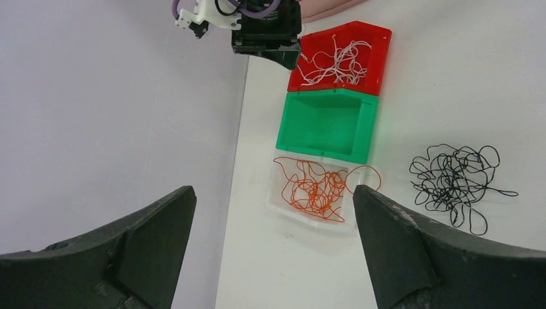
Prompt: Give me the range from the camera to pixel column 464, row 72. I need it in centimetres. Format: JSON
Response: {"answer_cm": 41.2}

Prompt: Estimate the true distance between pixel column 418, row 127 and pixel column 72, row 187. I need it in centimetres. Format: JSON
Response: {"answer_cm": 67.7}

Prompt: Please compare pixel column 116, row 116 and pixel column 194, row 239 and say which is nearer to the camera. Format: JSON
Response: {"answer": "pixel column 116, row 116"}

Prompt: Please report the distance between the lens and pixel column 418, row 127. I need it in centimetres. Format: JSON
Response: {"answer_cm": 44.8}

